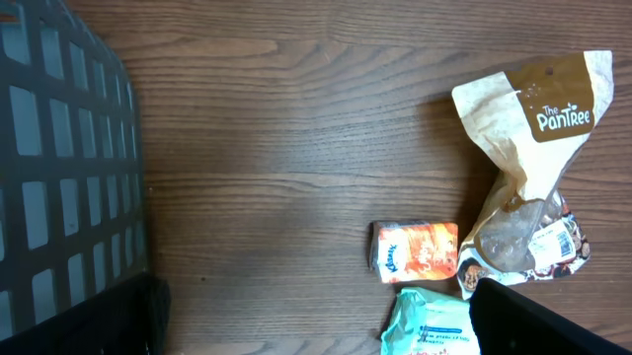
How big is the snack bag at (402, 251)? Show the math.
Actual size ≈ 7.9 cm
Edge pixels: (370, 251), (456, 251)
Size in the image = 456 − 370 = 86 px
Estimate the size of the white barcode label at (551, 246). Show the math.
Actual size ≈ 3.5 cm
Edge pixels: (544, 228), (557, 262)
Size in the image = √((557 − 544)² + (262 − 228)²) = 36 px
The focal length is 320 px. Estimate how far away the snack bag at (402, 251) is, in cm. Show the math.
Distance = focal length × actual size ÷ size in the image = 320 × 7.9 ÷ 86 = 29.4 cm
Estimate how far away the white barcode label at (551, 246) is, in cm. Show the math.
Distance = focal length × actual size ÷ size in the image = 320 × 3.5 ÷ 36 = 31.1 cm
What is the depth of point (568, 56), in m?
0.26
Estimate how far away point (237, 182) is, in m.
0.30
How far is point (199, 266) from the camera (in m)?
0.30
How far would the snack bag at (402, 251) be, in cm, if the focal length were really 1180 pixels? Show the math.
Distance = focal length × actual size ÷ size in the image = 1180 × 7.9 ÷ 86 = 108.4 cm
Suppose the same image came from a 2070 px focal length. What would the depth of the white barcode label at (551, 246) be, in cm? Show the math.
Distance = focal length × actual size ÷ size in the image = 2070 × 3.5 ÷ 36 = 201.2 cm
